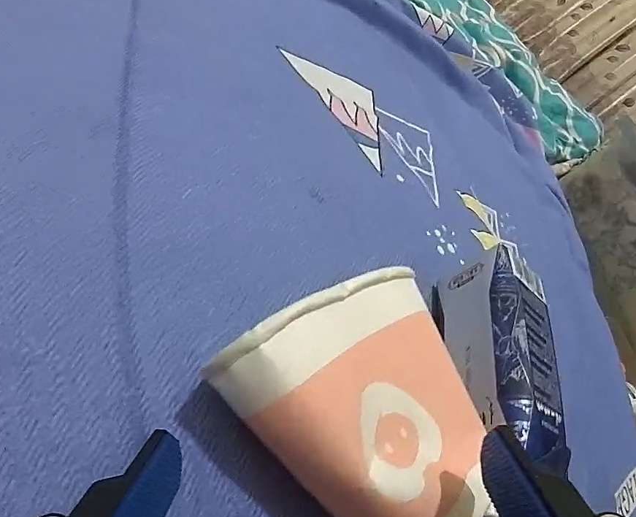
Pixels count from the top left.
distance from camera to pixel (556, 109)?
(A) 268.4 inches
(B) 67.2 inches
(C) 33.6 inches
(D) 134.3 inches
(C) 33.6 inches

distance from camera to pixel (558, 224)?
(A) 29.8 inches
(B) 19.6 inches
(B) 19.6 inches

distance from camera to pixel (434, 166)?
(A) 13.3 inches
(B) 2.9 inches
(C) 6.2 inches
(A) 13.3 inches

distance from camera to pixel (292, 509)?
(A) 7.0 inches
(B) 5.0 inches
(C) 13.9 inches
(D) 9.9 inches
(B) 5.0 inches

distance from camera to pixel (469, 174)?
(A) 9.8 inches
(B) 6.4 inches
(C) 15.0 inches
(C) 15.0 inches

